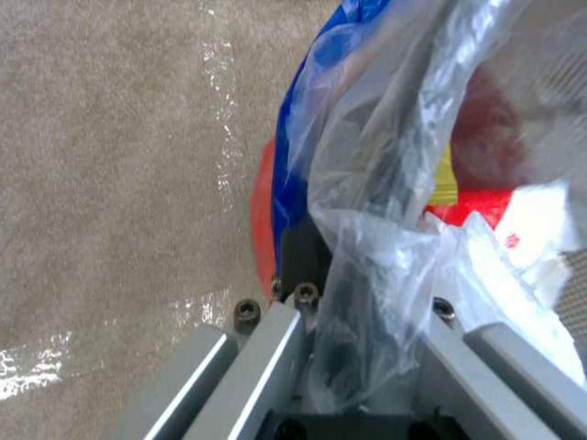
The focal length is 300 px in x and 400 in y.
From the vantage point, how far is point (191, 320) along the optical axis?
40.3 cm

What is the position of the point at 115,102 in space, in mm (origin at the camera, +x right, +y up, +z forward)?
(-224, 111, 374)

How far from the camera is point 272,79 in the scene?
1.454ft

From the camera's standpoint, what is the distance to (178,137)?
397 mm

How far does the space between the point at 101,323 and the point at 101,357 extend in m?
0.032

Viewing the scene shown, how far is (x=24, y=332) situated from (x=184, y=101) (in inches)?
11.05

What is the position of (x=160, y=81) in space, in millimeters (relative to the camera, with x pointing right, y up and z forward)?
(-174, 136, 391)

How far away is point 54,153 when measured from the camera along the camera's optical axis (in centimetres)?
35.2

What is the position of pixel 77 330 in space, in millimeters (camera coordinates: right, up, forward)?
(-264, -103, 364)

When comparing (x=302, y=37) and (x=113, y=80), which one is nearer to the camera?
(x=113, y=80)

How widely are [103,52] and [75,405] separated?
0.330 metres

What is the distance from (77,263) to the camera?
14.22 inches

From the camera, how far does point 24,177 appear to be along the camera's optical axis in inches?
13.46

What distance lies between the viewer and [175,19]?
0.400 m

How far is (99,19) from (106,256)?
22.4 cm

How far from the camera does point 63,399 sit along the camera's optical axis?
357mm

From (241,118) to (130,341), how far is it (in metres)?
0.268

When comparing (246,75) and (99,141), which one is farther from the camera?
(246,75)

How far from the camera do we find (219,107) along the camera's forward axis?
1.363 feet

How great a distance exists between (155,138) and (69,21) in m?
0.141

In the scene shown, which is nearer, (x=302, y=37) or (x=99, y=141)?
(x=99, y=141)
